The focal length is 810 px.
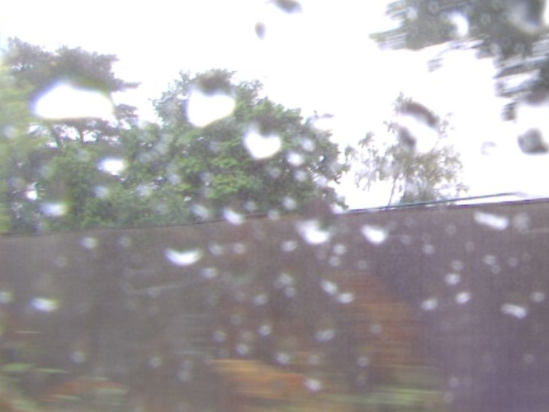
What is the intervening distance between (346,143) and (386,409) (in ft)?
239

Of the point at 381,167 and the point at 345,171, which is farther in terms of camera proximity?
the point at 381,167

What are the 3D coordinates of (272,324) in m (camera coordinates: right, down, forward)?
(-0.01, 1.02, 7.35)

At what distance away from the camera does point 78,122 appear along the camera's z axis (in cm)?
6911

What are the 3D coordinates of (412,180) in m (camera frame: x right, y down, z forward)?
(12.81, -2.41, 75.66)

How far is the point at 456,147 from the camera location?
77475 millimetres

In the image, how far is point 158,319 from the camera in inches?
332

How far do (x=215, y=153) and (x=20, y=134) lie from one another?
4562 centimetres

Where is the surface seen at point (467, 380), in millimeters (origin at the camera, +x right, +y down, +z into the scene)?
(1437, 1254, 5903)

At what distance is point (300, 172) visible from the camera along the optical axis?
65.0 m

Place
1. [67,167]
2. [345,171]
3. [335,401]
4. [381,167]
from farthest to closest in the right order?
1. [381,167]
2. [345,171]
3. [67,167]
4. [335,401]

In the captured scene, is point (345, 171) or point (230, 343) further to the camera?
point (345, 171)

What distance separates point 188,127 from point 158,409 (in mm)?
59284

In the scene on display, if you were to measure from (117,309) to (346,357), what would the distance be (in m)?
3.01

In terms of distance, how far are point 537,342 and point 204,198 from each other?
6350 cm

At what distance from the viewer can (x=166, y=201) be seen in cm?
5521

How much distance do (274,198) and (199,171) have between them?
568 cm

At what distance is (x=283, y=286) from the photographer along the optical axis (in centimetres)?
731

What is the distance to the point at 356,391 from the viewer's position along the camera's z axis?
664cm

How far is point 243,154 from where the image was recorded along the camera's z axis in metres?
67.4

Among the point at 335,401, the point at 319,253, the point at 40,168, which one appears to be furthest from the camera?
the point at 40,168

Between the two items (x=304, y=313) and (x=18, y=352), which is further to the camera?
(x=18, y=352)

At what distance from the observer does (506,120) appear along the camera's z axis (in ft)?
46.9
